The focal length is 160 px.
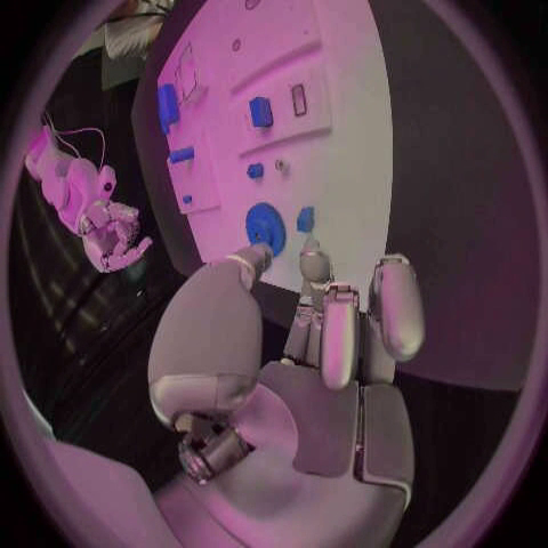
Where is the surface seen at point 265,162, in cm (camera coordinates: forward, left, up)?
(16.0, 1.2, 10.2)

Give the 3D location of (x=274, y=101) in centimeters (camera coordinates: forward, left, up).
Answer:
(11.3, 0.1, 13.4)

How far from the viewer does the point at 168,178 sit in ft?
1.010

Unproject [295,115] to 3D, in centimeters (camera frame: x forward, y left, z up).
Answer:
(11.2, -1.7, 11.5)

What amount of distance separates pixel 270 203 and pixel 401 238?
14.8cm

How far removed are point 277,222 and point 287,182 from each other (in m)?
0.038

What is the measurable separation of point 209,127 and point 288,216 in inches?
6.24

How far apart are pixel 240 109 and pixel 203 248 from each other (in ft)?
0.844

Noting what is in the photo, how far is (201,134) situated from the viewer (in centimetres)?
18.4

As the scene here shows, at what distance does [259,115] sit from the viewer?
0.372 ft

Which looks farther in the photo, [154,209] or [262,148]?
[154,209]

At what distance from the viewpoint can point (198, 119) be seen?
175mm

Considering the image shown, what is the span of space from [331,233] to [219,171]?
173 millimetres

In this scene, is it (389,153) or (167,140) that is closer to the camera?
(389,153)

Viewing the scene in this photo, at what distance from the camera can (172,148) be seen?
24.2cm

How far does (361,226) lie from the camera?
13.4 cm

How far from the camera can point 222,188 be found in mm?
216

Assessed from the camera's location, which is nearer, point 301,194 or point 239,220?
point 301,194

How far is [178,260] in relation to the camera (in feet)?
1.654

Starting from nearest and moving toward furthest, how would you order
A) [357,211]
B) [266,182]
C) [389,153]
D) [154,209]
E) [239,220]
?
[389,153] < [357,211] < [266,182] < [239,220] < [154,209]

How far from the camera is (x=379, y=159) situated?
0.321 ft

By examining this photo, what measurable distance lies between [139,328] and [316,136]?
1.166 metres

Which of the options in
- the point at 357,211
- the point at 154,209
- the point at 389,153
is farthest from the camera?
the point at 154,209
